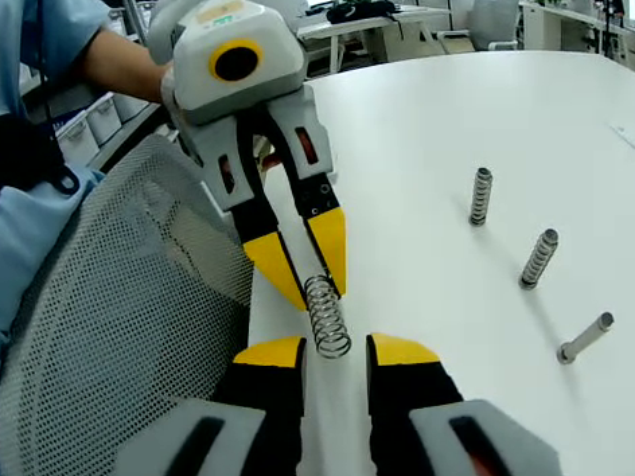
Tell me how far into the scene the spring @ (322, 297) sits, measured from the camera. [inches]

5.6 inches.

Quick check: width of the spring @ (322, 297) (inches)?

0.6 inches.

